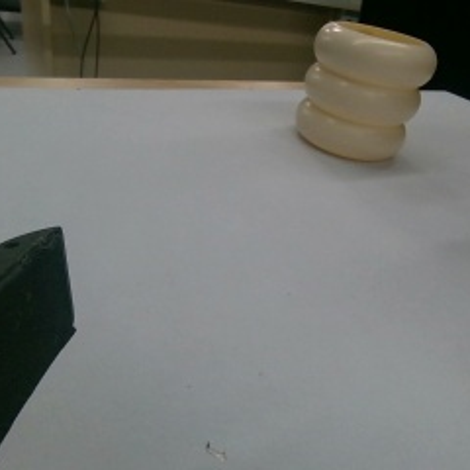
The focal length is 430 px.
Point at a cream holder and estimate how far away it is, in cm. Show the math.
Pixel: (369, 73)
Endpoints: (307, 77), (418, 108)
Apparent span = √((418 - 307)² + (108 - 77)²) = 115 px
True span ≈ 9.8 cm
Distance from the camera = focal length × true span / apparent span = 430 × 9.8 / 115 = 36.6 cm
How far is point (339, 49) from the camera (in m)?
0.342
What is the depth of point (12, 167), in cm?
27.0
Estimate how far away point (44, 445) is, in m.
0.136
